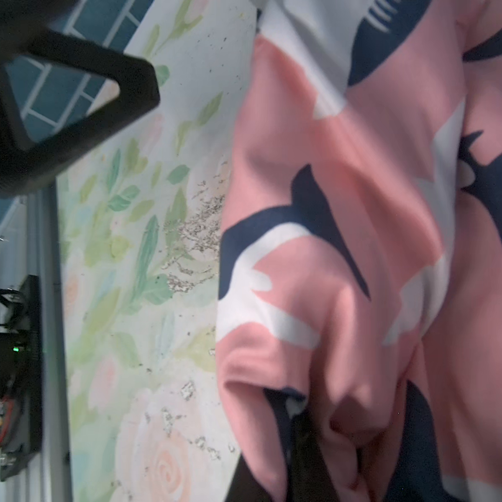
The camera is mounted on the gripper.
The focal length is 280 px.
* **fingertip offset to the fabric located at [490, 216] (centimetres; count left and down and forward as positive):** [-8, -6, 3]
